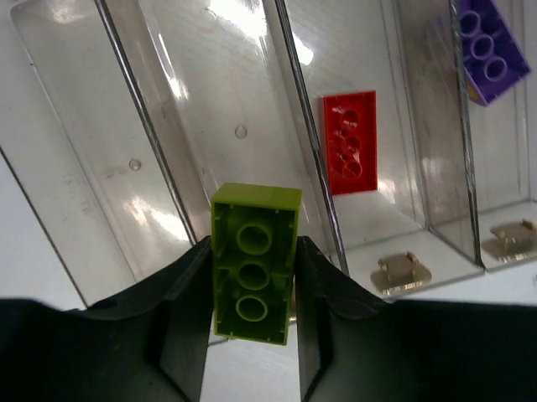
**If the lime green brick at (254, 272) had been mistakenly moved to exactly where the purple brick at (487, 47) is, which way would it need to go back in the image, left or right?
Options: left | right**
left

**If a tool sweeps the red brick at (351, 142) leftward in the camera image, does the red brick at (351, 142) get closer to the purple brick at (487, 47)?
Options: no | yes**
no

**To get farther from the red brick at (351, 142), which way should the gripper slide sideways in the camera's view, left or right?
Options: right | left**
left

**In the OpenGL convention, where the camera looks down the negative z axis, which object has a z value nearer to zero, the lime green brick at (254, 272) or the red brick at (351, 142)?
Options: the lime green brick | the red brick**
the lime green brick

